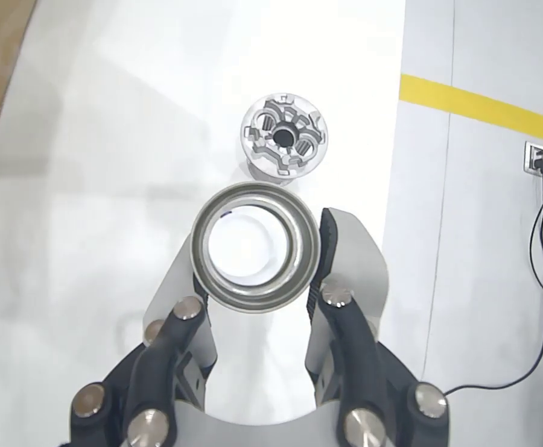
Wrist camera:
If you measured from the camera, would the spot at (525, 206) or the toothed metal hub located at (285, 136) be closer?
1) the spot at (525, 206) 2) the toothed metal hub located at (285, 136)
2)
Give the 3D distance separating the spot at (504, 20) and the toothed metal hub located at (285, 136).
1) 89.0 centimeters 2) 150.1 centimeters
2)
Find the distance between the spot at (218, 84) and the camera.
1) 25.0 centimeters 2) 13.1 centimeters 3) 47.7 centimeters 4) 90.7 centimeters
1)
